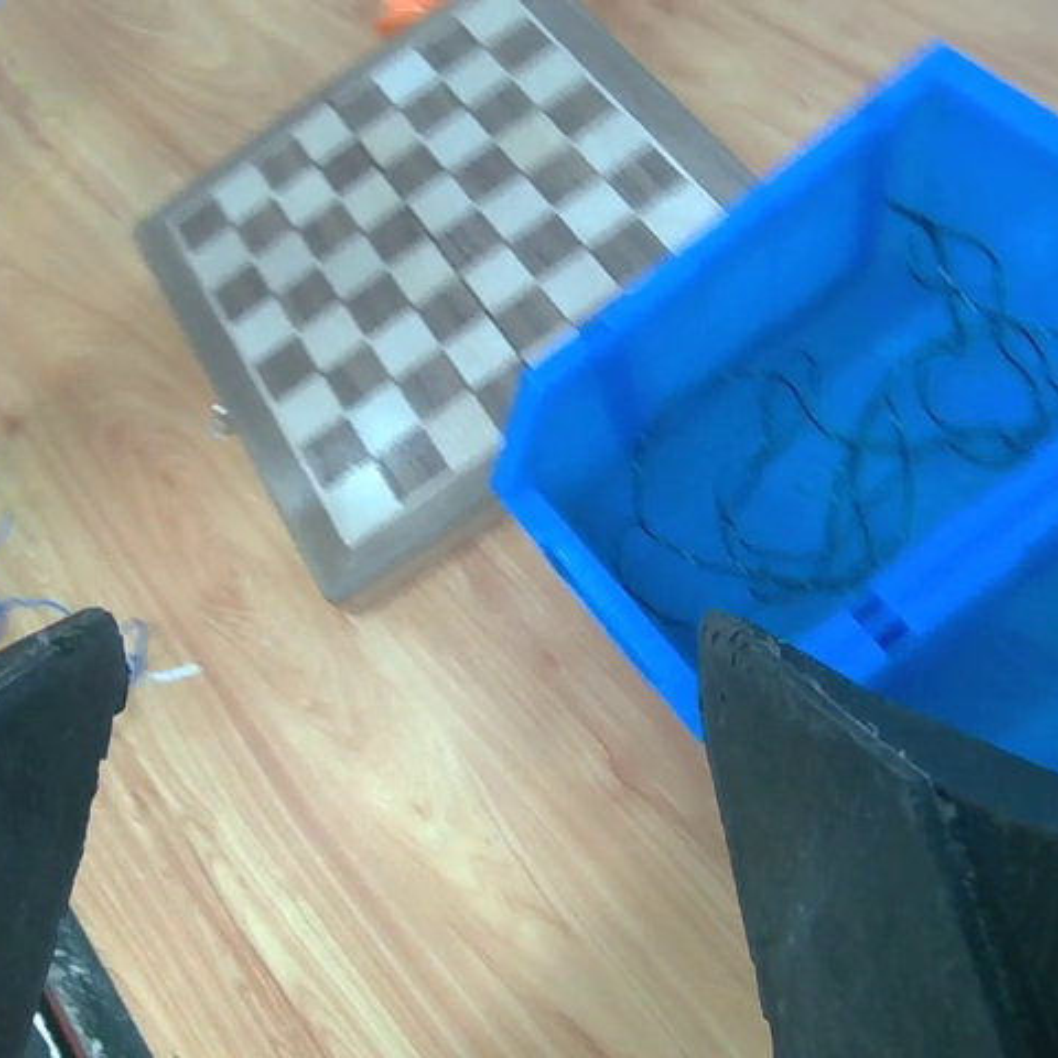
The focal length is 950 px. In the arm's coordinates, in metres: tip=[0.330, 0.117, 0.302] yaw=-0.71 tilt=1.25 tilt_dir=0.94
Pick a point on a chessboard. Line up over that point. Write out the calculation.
Chessboard: pixel (386, 258)
Spot straight below the gripper: (602, 794)
Offset right in the image ≈ -0.093 m
Offset up in the image ≈ 0.279 m
Image right, in the arm's axes = (cos(yaw), sin(yaw)) = (cos(-0.71), sin(-0.71)) = (0.758, -0.652)
Image up, in the arm's axes = (-sin(yaw), cos(yaw)) = (0.652, 0.758)
Move = offset right × image right + offset up × image up = -0.093 × (0.758, -0.652) + 0.279 × (0.652, 0.758) = (0.111, 0.272) m
Target = tip + move = (0.330, 0.117) + (0.111, 0.272) = (0.441, 0.389) m
Distance to move = √(0.111² + 0.272²) = 0.294 m
Lined up before the move (within 0.02 m)? 0.294 ≥ 0.02, so no
